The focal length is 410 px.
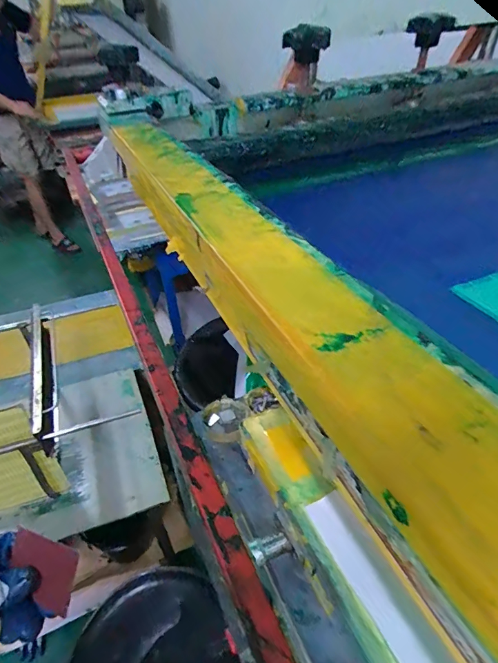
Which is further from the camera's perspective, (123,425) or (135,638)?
(123,425)

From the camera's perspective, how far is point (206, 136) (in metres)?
0.437

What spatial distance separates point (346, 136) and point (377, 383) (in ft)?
1.338

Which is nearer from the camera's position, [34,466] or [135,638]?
[135,638]

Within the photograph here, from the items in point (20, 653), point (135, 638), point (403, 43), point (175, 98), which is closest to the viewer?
point (175, 98)

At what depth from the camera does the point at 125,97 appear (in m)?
0.378

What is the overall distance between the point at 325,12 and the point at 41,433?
2.596ft

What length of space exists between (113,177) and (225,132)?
0.422 feet

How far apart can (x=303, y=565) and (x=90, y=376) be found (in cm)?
95.5

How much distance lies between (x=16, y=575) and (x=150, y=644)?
1.621ft

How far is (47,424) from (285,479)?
51.0 centimetres

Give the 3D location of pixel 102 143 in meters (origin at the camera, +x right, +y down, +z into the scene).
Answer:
(-0.145, -0.184, 0.403)

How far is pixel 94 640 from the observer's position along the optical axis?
68.6 cm

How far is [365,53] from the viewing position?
20.98 inches

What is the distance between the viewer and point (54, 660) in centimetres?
114.9

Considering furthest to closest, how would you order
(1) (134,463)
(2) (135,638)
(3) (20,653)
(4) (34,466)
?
1. (3) (20,653)
2. (1) (134,463)
3. (4) (34,466)
4. (2) (135,638)

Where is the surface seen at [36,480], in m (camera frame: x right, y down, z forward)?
(-0.481, 0.336, 0.877)

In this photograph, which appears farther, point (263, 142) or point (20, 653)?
point (20, 653)

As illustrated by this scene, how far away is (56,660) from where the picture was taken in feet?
3.771

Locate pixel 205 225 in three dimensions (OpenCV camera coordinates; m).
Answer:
(-0.022, -0.051, 0.201)

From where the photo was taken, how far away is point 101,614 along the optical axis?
2.342 feet

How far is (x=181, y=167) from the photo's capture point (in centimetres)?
26.7

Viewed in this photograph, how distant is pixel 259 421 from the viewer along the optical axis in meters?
0.607
